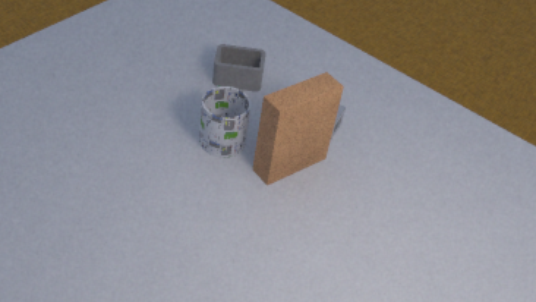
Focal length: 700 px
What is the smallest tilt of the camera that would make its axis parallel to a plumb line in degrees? 46 degrees
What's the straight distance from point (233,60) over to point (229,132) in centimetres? 25.7 centimetres
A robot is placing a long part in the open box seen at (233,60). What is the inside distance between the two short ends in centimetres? 8.0 centimetres
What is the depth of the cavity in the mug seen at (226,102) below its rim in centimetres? 8.6 centimetres
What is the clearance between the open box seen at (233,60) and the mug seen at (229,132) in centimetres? 8.0 centimetres
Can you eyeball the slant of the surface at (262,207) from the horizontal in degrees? 0 degrees
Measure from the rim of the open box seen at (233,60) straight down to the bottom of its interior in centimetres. 4.4 centimetres
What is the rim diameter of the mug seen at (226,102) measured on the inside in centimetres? 7.8 centimetres
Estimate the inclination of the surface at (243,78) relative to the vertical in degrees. 0 degrees
